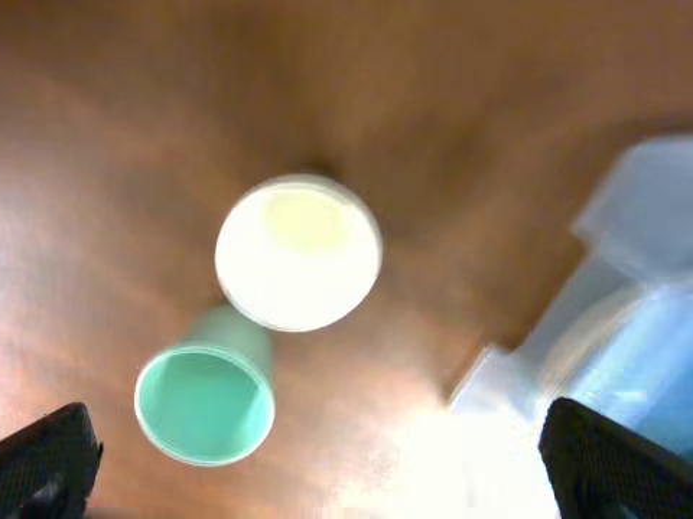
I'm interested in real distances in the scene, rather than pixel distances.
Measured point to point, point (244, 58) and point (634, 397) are 351 millimetres apart.
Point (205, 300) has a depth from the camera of 330 millimetres.
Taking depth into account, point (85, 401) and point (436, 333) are 273 millimetres apart.
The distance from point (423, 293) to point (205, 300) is 155 millimetres.
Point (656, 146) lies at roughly 313 millimetres from the camera.
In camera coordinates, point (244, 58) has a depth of 283 millimetres.
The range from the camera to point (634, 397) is 340 millimetres.
